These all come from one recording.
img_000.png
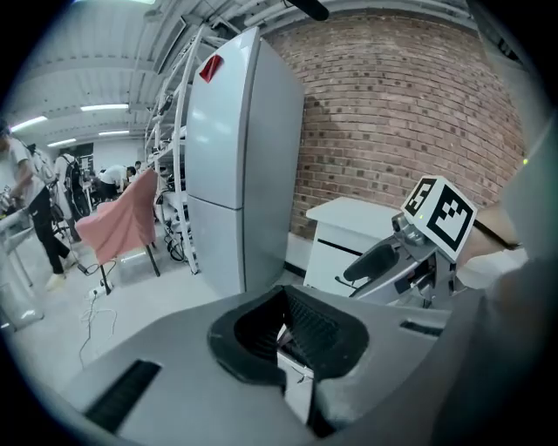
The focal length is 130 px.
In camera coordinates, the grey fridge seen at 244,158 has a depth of 49cm.
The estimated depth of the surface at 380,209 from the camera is 63cm.
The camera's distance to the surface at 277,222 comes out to 87cm.
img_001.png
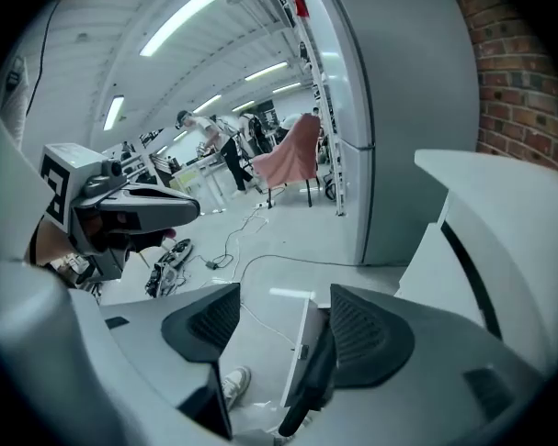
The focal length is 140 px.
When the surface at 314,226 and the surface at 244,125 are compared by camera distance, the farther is the surface at 244,125.
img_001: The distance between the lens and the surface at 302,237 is 110cm.
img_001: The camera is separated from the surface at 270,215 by 148cm.
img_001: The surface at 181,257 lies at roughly 121cm from the camera.
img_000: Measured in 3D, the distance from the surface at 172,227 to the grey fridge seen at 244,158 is 104cm.
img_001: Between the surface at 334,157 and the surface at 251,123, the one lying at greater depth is the surface at 251,123.
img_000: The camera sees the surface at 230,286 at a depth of 72cm.
